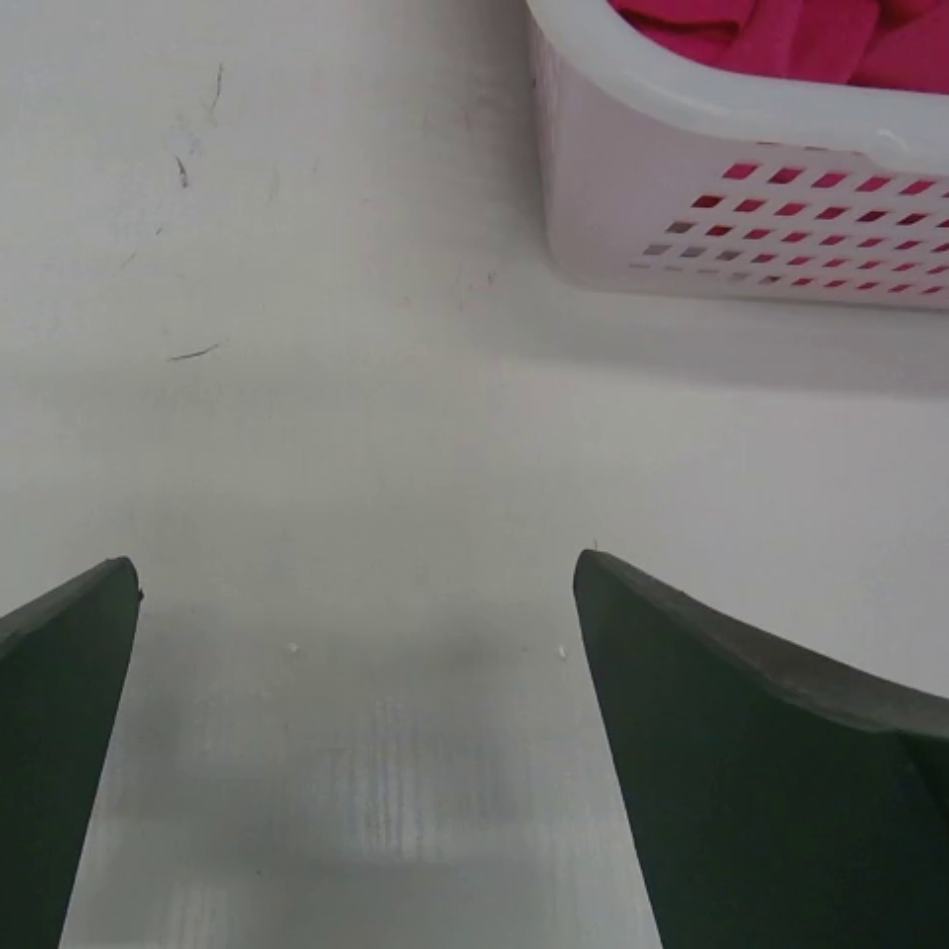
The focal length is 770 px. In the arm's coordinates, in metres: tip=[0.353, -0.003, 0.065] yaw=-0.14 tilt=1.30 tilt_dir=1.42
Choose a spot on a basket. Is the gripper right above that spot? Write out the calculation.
Basket: at (700, 178)
Where the gripper would land: (343, 635)
Error right in the picture ≈ 0.075 m
Error up in the picture ≈ 0.087 m
Picture right, in the arm's axes = (cos(yaw), sin(yaw)) = (cos(-0.14), sin(-0.14)) = (0.990, -0.140)
Picture up, in the arm's axes = (-sin(yaw), cos(yaw)) = (0.140, 0.990)
Move = error right × picture right + error up × picture up = 0.075 × (0.990, -0.140) + 0.087 × (0.140, 0.990) = (0.086, 0.076) m
New position = tip + move = (0.353, -0.003) + (0.086, 0.076) = (0.439, 0.073) m
Distance to move = √(0.086² + 0.076²) = 0.115 m
Lined up (within 0.02 m)? 0.115 ≥ 0.02, so no
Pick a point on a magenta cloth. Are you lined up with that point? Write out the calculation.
Magenta cloth: at (884, 44)
Where the gripper would land: (343, 635)
Error right in the picture ≈ 0.143 m
Error up in the picture ≈ 0.151 m
Picture right, in the arm's axes = (cos(yaw), sin(yaw)) = (cos(-0.14), sin(-0.14)) = (0.990, -0.140)
Picture up, in the arm's axes = (-sin(yaw), cos(yaw)) = (0.140, 0.990)
Move = error right × picture right + error up × picture up = 0.143 × (0.990, -0.140) + 0.151 × (0.140, 0.990) = (0.163, 0.129) m
New position = tip + move = (0.353, -0.003) + (0.163, 0.129) = (0.516, 0.126) m
Distance to move = √(0.163² + 0.129²) = 0.208 m
Lined up (within 0.02 m)? 0.208 ≥ 0.02, so no
